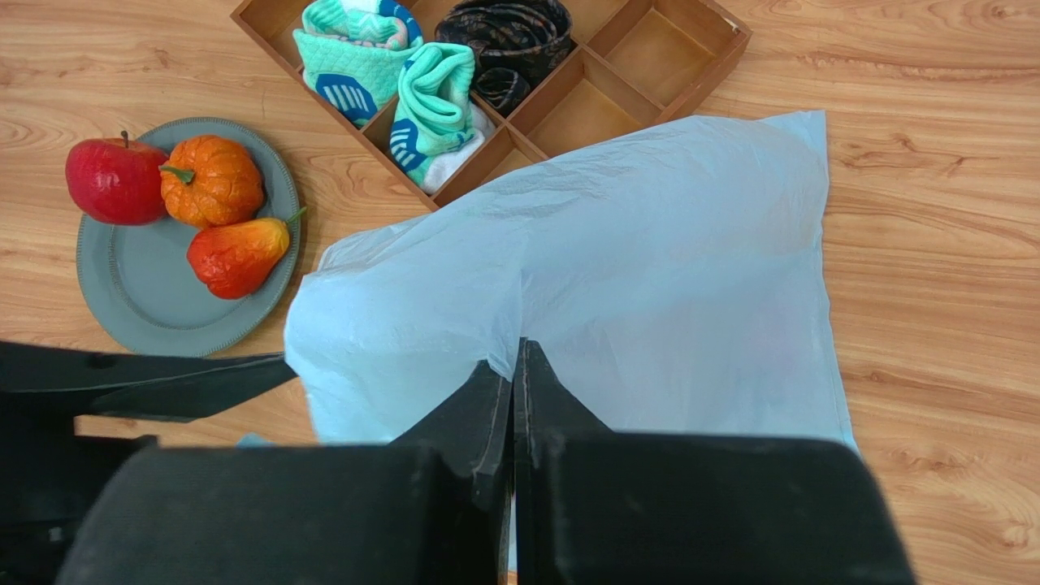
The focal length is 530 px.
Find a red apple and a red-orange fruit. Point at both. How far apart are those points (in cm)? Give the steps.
Red apple: at (117, 179), depth ≈ 42.0 cm
Red-orange fruit: at (238, 256), depth ≈ 41.1 cm
Offset in the image plane ≈ 12.1 cm
Depth offset = 42.0 − 41.1 = 0.9 cm
Total distance = √(offset in the image plane² + depth offset²) = √(12.1² + 0.9²) = 12.1 cm
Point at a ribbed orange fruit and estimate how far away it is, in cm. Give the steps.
Position in the image: (214, 180)
Edges: (161, 187), (261, 174)
Size in pixels = √((261 − 161)² + (187 − 174)²) = 101 px
Physical size ≈ 7.9 cm
Distance = focal length × physical size ÷ size in pixels = 530 × 7.9 ÷ 101 = 41.5 cm
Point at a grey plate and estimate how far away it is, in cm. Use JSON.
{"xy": [146, 305], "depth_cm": 47.2}
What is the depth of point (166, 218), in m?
0.480
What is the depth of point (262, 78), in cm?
49.6
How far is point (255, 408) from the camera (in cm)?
45.4
